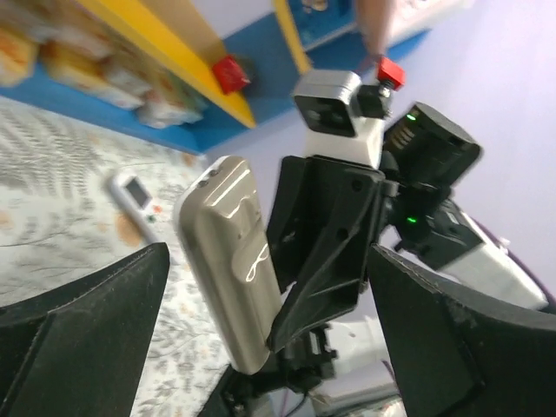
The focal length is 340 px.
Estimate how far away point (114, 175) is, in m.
0.406
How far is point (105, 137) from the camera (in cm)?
44.3
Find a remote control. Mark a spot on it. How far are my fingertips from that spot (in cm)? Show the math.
Where the fingertips would meet: at (268, 252), depth ≈ 14.9 cm
Remote control: at (132, 195), depth ≈ 41.5 cm
Ahead = object depth - fingertip depth = 41.5 - 14.9 = 26.6 cm
Right of the fingertips ≈ -16.8 cm
Down from the fingertips ≈ -3.7 cm
Distance = sqrt(ahead^2 + right^2 + down^2) = sqrt(26.6^2 + (-16.8)^2 + (-3.7)^2) = 31.7 cm
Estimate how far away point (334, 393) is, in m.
0.799
